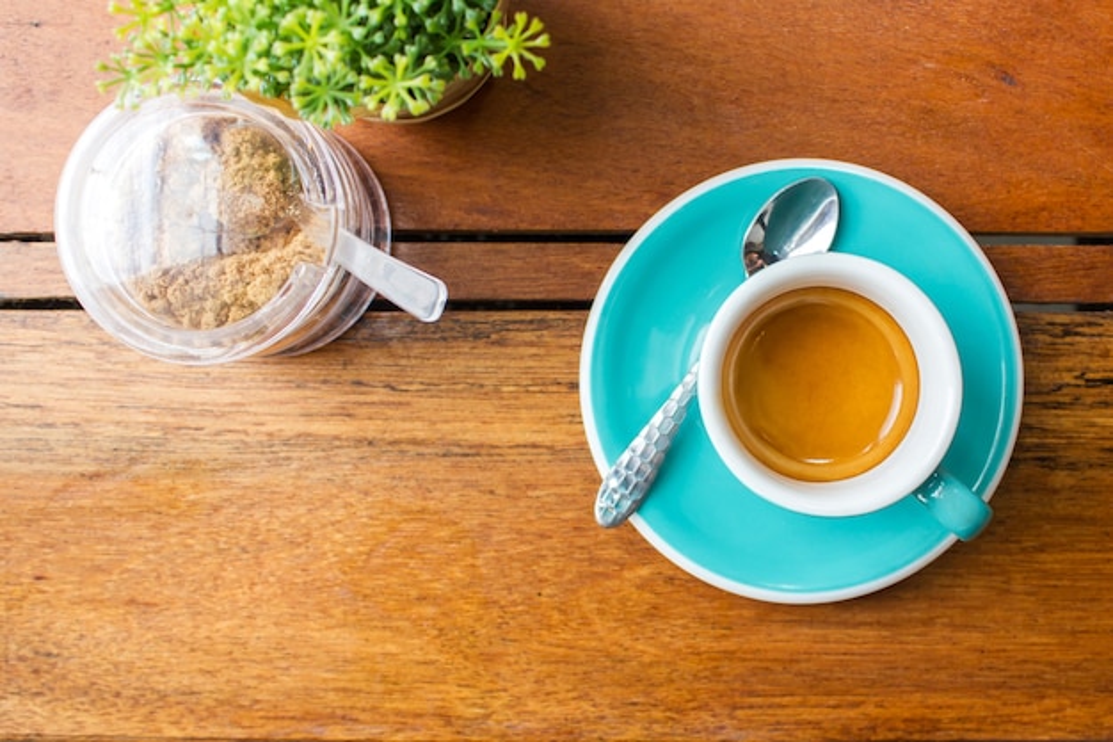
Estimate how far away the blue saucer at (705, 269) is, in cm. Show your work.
Endpoints: (579, 380), (1023, 380)
Real size ≈ 12.5 cm
Apparent size = 1023 − 579 = 444 px
Focal length ≈ 2210 px
Distance = focal length × real size / apparent size = 2210 × 12.5 / 444 = 62.2 cm
